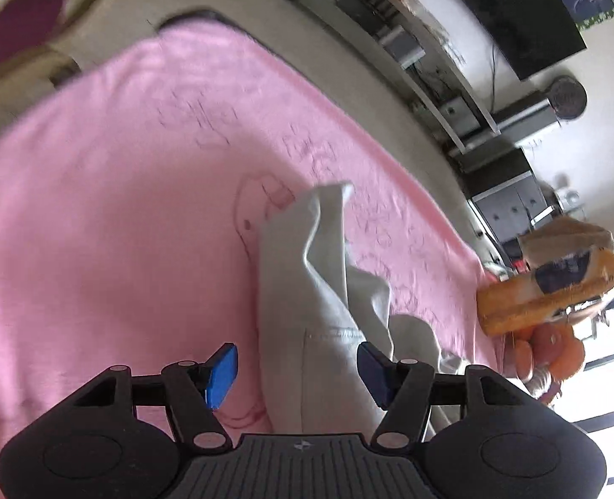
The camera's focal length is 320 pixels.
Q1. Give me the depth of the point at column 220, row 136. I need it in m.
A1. Close to 0.229 metres.

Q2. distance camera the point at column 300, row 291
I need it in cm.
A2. It's about 16.8 centimetres away.

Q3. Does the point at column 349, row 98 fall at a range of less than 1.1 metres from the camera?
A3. no

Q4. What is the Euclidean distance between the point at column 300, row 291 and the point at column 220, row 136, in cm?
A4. Estimated: 14.2 centimetres.

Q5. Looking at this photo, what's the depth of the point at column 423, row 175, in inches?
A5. I'd estimate 63.3 inches.

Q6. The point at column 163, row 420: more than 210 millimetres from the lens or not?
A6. no

